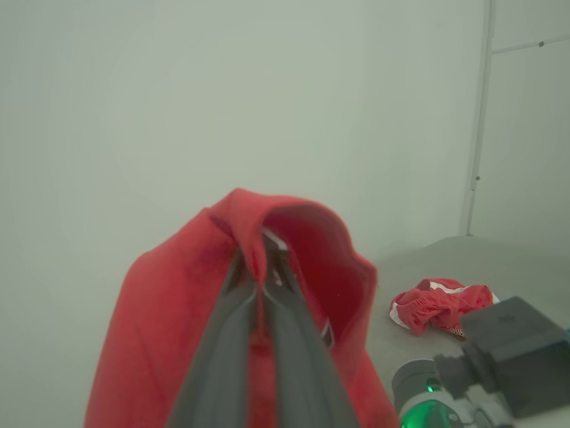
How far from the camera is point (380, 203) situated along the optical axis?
1073 millimetres

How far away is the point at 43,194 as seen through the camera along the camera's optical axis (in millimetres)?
414

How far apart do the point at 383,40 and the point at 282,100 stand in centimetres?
42.8

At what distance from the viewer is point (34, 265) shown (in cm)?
41.9

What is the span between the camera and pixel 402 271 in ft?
2.679

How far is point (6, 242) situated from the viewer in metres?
0.390

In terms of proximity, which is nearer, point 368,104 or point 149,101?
point 149,101

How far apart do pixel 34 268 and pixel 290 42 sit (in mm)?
677

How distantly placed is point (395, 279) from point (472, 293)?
24.9 cm

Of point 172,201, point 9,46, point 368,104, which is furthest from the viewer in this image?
point 368,104

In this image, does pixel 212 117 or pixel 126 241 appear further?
pixel 212 117

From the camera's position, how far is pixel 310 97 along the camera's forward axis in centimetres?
74.4

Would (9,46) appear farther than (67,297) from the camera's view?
No

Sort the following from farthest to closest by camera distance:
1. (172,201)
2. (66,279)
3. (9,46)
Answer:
(172,201) → (66,279) → (9,46)

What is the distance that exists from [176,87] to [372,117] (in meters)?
0.624

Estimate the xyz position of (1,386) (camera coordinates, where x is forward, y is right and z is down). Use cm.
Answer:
(40.4, -46.1, 28.0)

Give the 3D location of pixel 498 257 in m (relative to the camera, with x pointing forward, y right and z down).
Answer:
(0.894, 0.646, 0.130)

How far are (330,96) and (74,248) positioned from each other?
0.686 meters

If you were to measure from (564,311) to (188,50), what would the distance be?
0.927 meters

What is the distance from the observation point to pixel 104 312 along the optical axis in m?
0.501

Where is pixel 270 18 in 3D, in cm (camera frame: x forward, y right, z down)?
(62.3, -3.0, -41.7)

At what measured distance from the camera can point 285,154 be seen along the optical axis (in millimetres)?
732

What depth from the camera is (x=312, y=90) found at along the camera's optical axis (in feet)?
2.442
